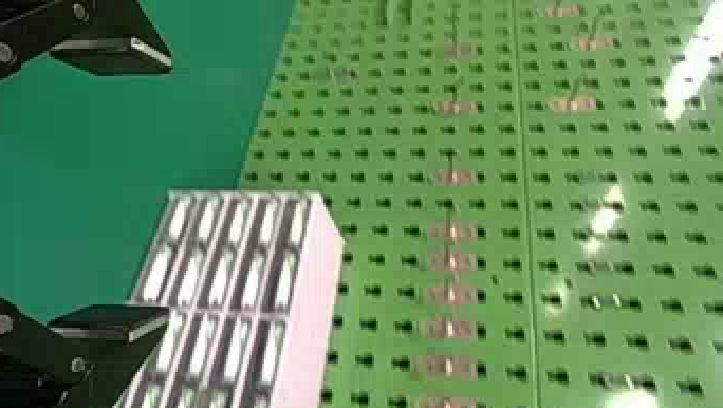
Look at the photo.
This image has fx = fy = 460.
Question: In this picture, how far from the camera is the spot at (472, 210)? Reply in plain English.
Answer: The spot at (472, 210) sits about 70.8 cm away.

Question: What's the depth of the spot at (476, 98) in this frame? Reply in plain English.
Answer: Its depth is about 81.8 cm.

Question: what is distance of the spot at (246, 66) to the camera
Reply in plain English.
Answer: Maybe 84.3 cm.

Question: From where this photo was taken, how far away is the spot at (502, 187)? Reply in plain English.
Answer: 71.8 cm from the camera.

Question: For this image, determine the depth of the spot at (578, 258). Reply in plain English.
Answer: 63.7 cm.

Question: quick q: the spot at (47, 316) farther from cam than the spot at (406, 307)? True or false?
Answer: false

